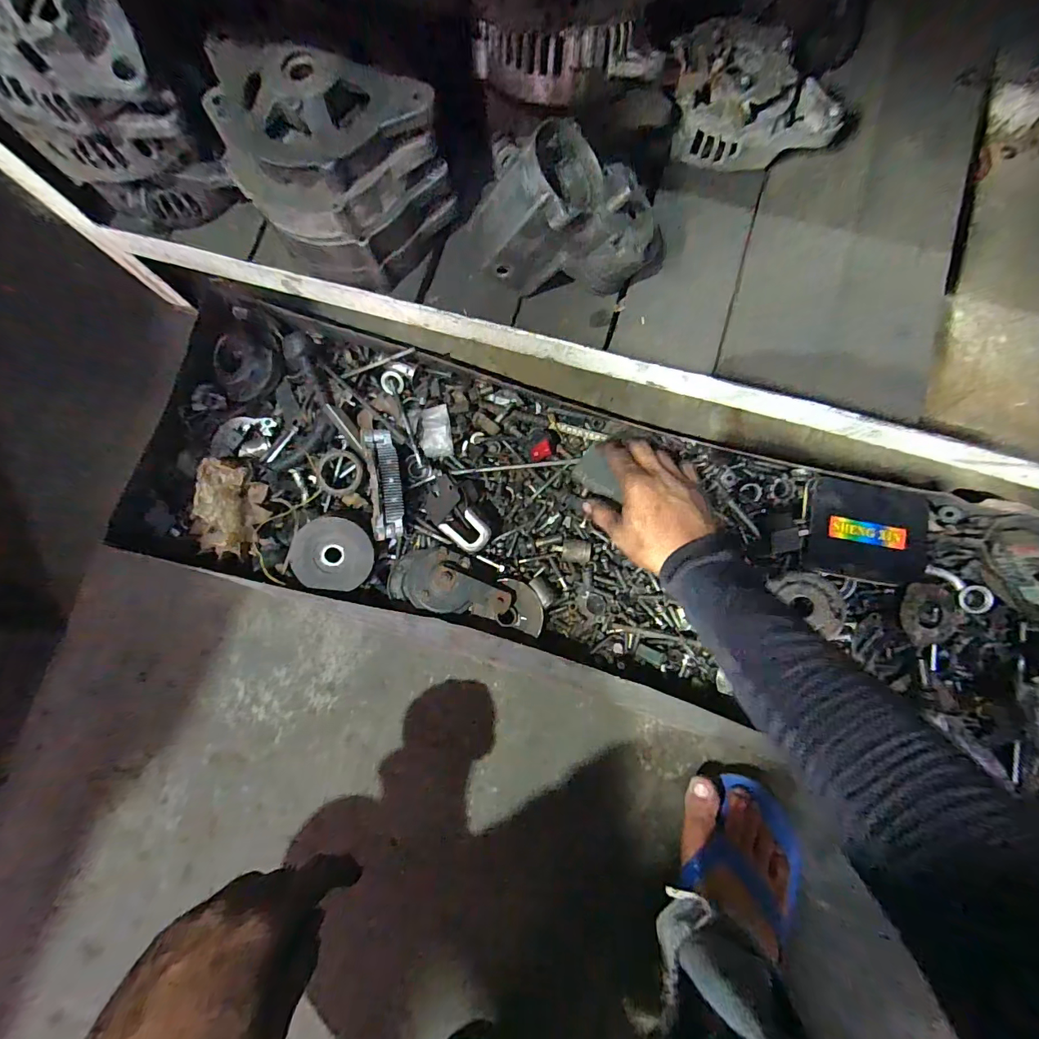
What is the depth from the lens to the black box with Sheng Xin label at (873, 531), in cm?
45.8
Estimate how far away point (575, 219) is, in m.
0.33
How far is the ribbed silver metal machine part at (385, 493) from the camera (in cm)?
48.1
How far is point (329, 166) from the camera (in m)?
0.33
